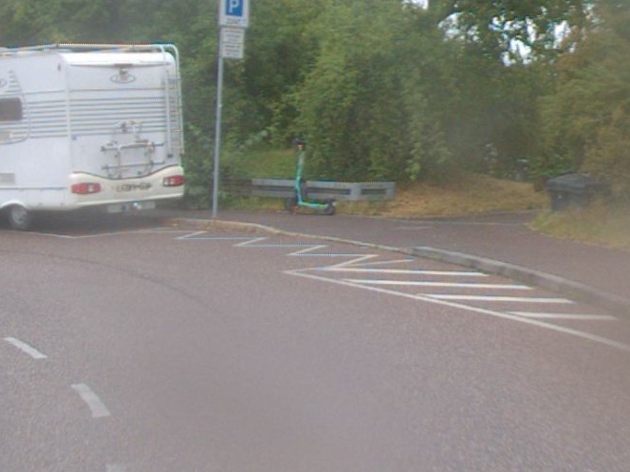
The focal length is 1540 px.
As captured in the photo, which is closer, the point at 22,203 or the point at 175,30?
the point at 22,203

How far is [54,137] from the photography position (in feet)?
85.7

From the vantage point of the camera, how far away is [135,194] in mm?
26466

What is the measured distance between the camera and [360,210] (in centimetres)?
2674

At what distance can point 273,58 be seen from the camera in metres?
32.7

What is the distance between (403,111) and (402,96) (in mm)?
282

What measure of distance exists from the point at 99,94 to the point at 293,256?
21.7 ft

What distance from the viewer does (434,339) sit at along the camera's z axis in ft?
40.7

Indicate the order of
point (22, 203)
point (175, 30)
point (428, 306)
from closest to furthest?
point (428, 306)
point (22, 203)
point (175, 30)

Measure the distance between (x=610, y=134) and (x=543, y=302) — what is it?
18.5 feet

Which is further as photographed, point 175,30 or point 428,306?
point 175,30

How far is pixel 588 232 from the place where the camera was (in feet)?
66.7

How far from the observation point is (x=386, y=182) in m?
26.9

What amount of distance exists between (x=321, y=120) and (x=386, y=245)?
23.6 feet

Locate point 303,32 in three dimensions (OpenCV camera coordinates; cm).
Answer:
(-23, -394, 3172)

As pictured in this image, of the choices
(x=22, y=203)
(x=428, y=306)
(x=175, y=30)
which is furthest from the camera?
(x=175, y=30)

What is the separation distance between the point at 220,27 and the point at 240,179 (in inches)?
141

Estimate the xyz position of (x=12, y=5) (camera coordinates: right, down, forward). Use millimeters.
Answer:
(-6119, -4536, 32775)

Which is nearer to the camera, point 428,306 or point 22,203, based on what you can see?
point 428,306

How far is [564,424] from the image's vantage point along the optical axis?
27.8 ft

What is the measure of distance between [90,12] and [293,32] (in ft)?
13.8

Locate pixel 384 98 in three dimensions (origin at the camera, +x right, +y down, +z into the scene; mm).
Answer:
(1256, -2356, 28011)

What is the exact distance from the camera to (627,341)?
1179 centimetres
